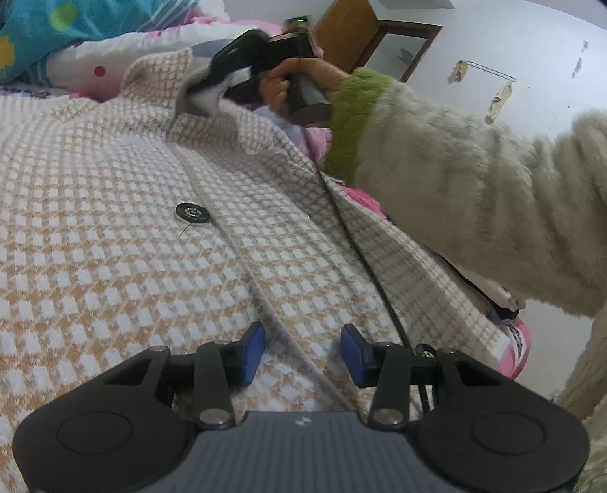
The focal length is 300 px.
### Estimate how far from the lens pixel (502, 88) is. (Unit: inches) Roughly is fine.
54 in

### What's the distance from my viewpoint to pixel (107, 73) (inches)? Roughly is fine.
13 in

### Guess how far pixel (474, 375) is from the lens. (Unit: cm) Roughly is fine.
8 cm

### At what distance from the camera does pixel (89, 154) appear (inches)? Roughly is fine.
8 in

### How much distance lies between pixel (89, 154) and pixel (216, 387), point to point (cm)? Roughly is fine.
23 cm

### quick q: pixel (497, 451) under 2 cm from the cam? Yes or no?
no

